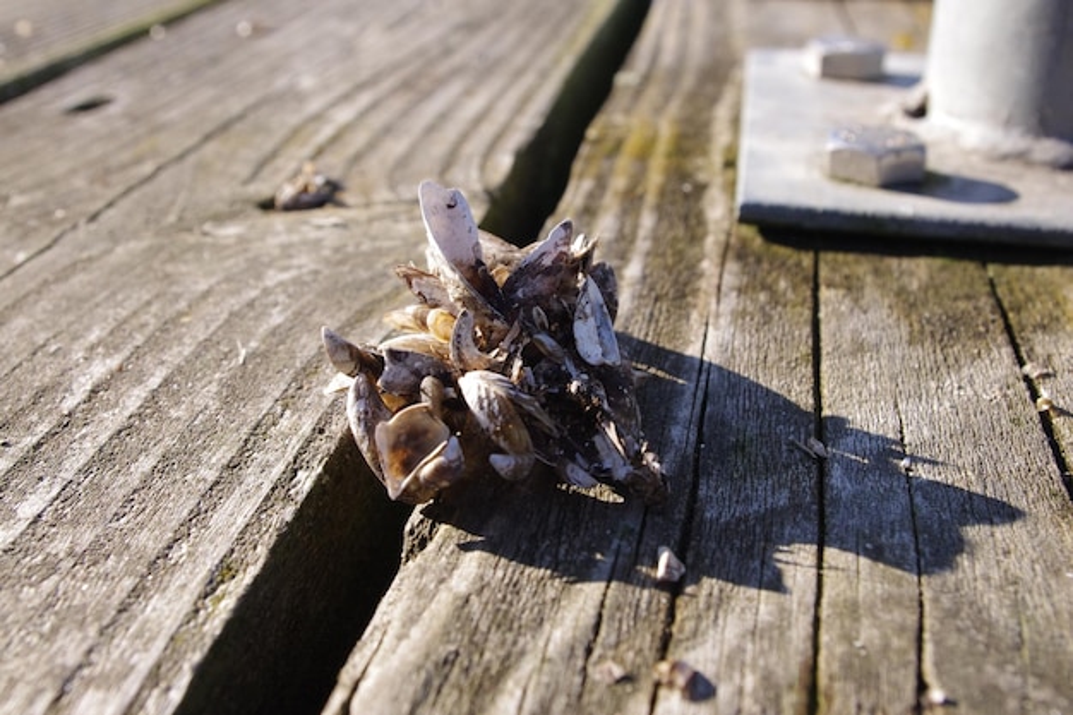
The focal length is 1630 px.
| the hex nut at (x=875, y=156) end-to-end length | 0.020 metres |
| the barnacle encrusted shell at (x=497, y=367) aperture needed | 0.052 metres |
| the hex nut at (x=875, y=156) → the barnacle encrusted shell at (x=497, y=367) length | 0.122 metres |
